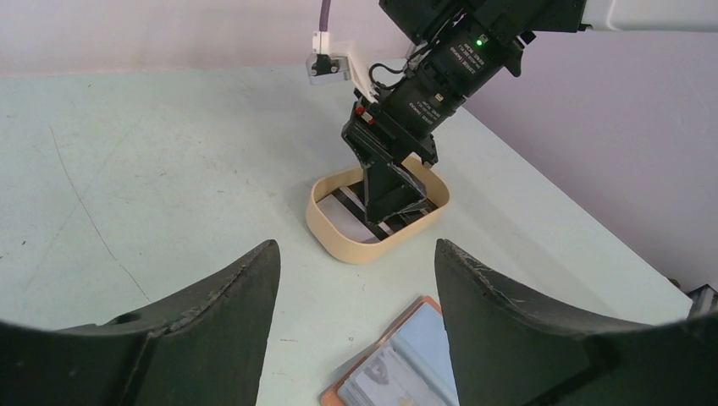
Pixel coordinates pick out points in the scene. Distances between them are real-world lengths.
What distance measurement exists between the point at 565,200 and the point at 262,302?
655mm

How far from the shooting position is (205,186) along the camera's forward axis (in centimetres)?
40.1

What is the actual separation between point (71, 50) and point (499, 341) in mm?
563

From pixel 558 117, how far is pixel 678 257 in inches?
12.53

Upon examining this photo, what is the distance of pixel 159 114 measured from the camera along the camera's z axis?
452 millimetres

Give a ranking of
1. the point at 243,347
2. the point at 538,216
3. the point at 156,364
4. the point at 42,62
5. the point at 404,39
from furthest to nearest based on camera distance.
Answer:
1. the point at 404,39
2. the point at 538,216
3. the point at 42,62
4. the point at 243,347
5. the point at 156,364

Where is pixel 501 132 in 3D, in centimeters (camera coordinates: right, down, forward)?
(30.5, -15.6, 78.7)

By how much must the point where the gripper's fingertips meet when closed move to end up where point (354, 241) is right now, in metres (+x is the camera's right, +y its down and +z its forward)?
(-0.005, 0.020, 0.217)

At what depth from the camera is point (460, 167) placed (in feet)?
1.97

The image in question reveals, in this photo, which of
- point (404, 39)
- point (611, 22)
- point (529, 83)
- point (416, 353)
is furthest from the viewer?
point (404, 39)

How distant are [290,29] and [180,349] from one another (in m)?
0.64

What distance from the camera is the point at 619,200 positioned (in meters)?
0.66

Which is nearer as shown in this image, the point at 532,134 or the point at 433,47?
the point at 433,47

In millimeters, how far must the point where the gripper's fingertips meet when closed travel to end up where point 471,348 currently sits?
62

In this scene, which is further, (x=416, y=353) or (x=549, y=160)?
(x=549, y=160)

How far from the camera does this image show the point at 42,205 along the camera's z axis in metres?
0.33

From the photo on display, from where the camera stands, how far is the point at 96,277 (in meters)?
0.30

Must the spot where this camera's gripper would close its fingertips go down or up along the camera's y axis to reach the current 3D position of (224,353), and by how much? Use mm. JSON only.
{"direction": "down", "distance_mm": 19}

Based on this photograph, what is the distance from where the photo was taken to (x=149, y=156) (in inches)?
15.84

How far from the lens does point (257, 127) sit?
1.638 ft

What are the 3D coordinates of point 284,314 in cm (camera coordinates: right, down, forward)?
(-7.0, 10.1, 33.3)

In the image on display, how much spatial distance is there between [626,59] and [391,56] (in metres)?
0.45

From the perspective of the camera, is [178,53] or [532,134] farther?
[532,134]

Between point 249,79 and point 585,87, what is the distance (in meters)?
0.59

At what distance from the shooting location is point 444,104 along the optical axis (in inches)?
12.96

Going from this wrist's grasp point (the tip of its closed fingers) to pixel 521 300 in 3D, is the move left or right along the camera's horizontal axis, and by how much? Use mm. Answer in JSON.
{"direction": "right", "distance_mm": 39}

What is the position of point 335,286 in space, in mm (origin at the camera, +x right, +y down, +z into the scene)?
(-26, 84, 371)
